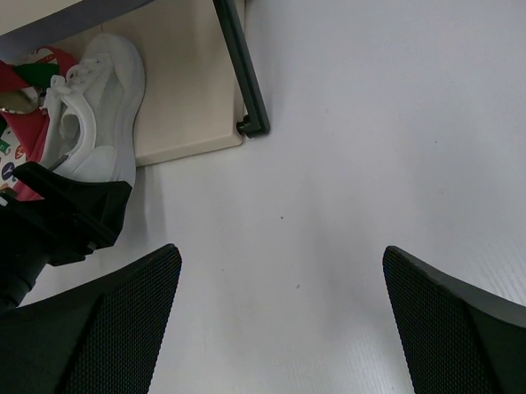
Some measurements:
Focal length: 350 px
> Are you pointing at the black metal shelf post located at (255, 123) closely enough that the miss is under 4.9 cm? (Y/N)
N
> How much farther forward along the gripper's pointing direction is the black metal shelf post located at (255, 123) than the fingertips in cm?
22.5
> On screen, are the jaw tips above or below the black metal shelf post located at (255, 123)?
below
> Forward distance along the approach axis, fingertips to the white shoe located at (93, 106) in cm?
23.5
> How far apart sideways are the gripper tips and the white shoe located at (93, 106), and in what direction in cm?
left 20.0
